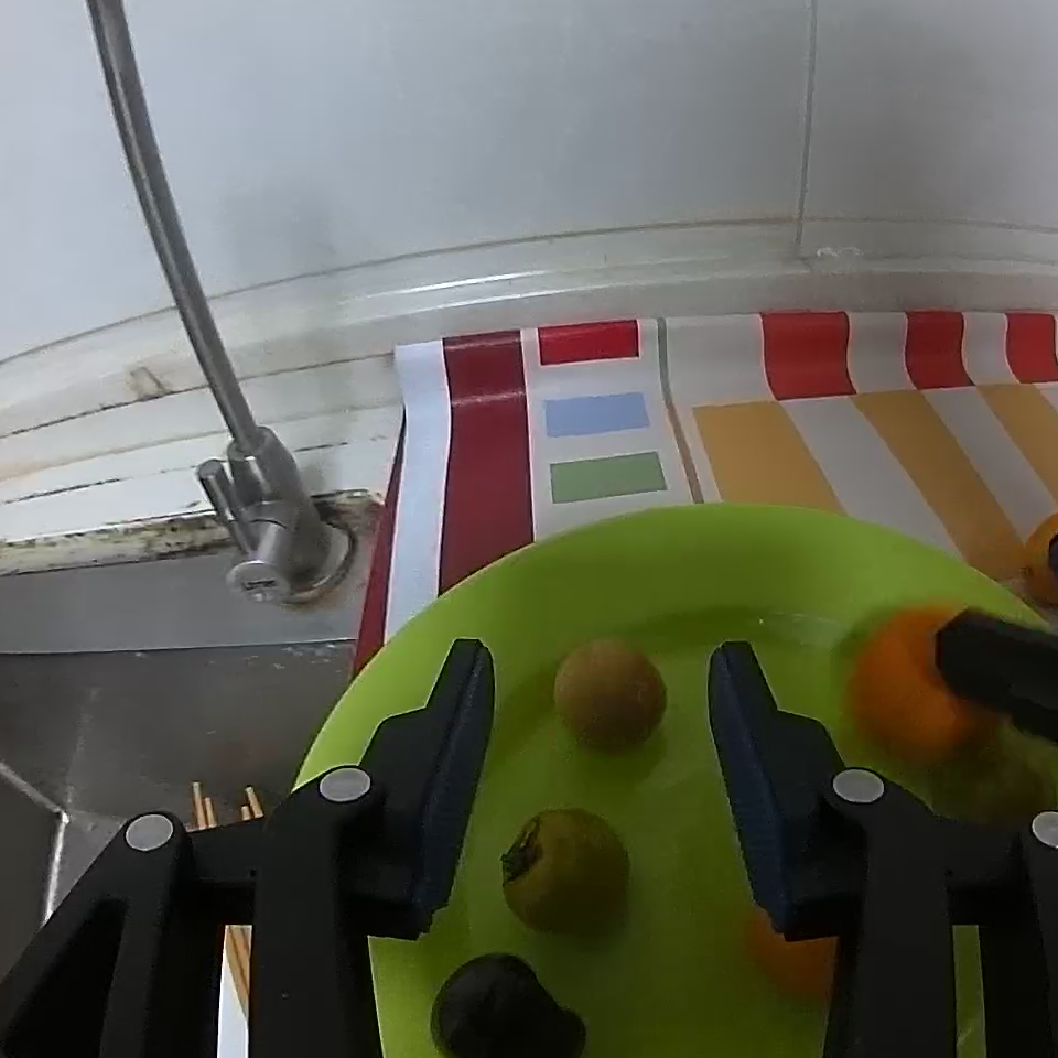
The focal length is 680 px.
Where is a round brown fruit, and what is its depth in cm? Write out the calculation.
Location: (610, 692)
Edges: (561, 721), (658, 672)
Apparent span = sqrt((658 - 561)^2 + (721 - 672)^2) = 109 px
Actual span ≈ 2.7 cm
Distance from the camera = focal length * actual span / apparent span = 680 * 2.7 / 109 = 16.8 cm
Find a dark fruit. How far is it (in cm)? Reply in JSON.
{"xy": [505, 1018], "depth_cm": 9.7}
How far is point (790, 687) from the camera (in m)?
0.176
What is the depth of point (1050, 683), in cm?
9.7
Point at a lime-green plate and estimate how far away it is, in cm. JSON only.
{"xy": [499, 621], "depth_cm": 18.4}
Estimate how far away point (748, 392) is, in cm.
28.3
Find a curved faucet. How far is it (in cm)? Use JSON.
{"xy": [169, 235], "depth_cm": 14.8}
